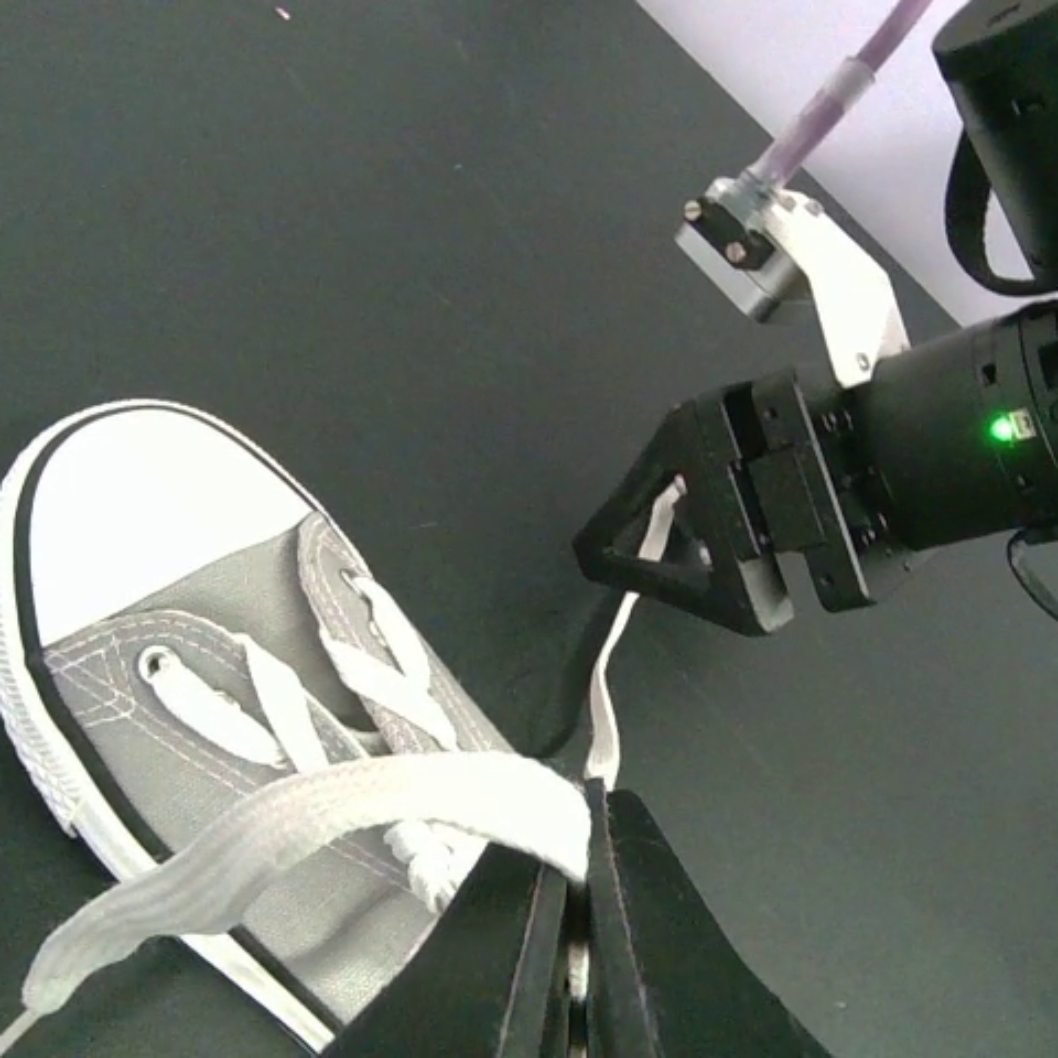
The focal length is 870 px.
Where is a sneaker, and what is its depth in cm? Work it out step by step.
Location: (228, 710)
Opposite edges: (6, 730), (491, 725)
Span in pixels = sqrt((491 - 6)**2 + (730 - 725)**2) = 485 px
Real span ~ 10.7 cm
Depth = focal length * real span / span in pixels = 870 * 10.7 / 485 = 19.2 cm
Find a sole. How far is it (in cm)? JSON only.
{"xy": [80, 810], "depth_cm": 18.4}
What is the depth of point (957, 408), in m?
0.215
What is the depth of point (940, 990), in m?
0.290
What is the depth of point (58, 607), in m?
0.190
